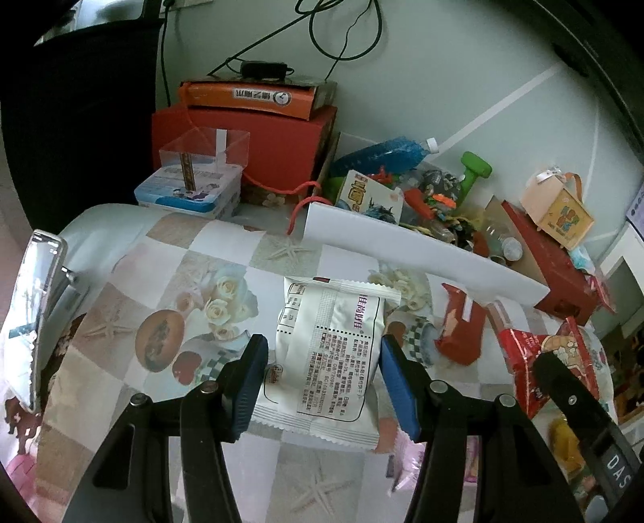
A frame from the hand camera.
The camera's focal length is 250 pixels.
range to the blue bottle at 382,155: 41 cm.
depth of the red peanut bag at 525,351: 11 cm.
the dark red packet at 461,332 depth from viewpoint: 20 cm.
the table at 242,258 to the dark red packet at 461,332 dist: 21 cm.
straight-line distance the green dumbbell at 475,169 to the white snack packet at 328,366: 51 cm.
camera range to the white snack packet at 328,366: 11 cm.
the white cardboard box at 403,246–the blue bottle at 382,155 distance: 24 cm.
